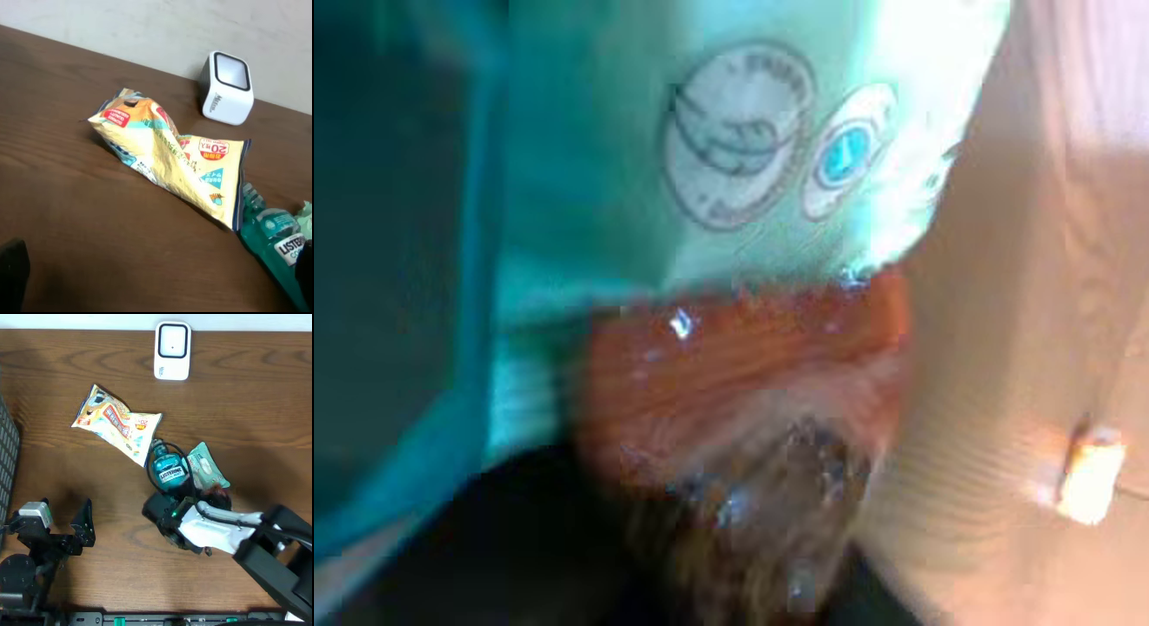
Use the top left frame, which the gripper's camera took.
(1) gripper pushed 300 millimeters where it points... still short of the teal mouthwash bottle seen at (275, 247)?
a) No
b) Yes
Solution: a)
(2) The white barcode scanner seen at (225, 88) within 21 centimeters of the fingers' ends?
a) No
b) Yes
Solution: a)
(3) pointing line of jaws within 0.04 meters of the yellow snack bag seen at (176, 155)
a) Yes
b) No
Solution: b)
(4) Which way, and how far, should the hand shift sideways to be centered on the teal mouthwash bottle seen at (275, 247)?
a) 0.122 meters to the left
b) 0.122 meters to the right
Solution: b)
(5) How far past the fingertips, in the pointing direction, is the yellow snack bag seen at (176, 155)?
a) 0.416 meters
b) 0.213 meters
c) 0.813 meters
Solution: b)
